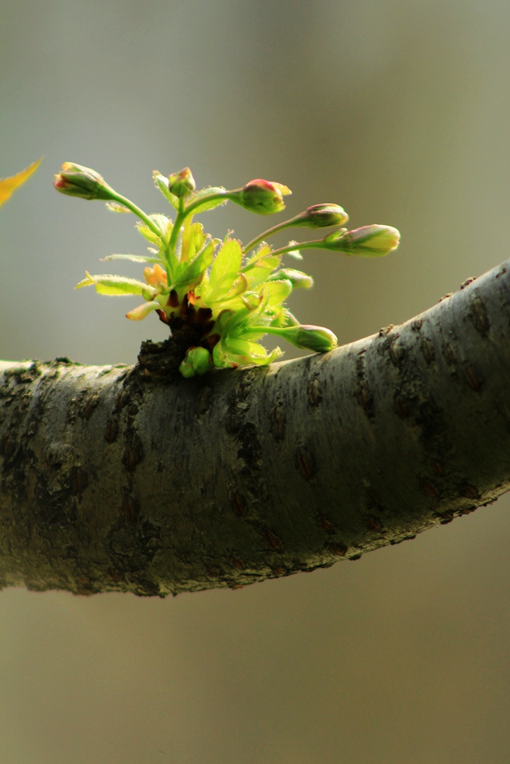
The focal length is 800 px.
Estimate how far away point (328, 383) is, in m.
0.122
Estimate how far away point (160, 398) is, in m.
0.134
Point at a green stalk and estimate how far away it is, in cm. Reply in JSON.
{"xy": [268, 234], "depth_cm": 14.4}
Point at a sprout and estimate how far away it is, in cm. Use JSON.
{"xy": [220, 269], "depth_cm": 13.9}
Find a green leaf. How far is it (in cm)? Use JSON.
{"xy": [112, 285], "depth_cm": 14.5}
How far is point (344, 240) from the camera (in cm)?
14.2
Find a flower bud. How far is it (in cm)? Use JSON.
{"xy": [364, 241], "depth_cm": 14.1}
